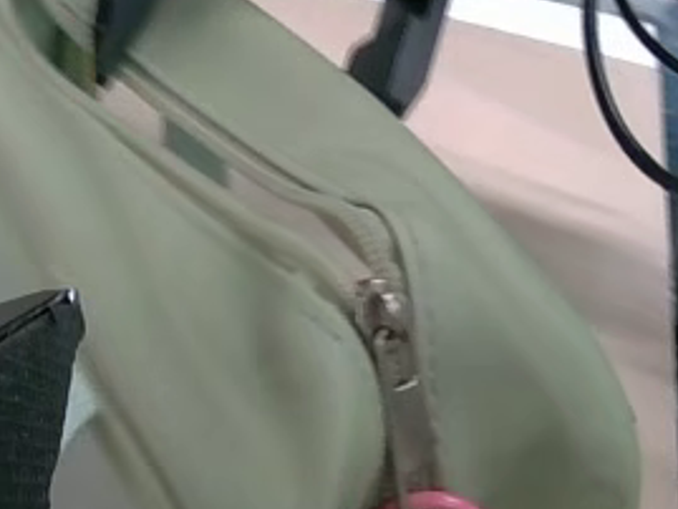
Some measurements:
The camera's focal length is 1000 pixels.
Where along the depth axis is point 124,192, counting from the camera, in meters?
That's 0.180 m.

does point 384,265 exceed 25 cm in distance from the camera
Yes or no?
No

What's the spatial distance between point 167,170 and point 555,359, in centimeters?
Looks like 7.7 cm.

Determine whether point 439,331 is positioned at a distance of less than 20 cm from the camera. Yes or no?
Yes

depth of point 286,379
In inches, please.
About 6.2 in.

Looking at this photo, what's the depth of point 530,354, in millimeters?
Approximately 164 mm.

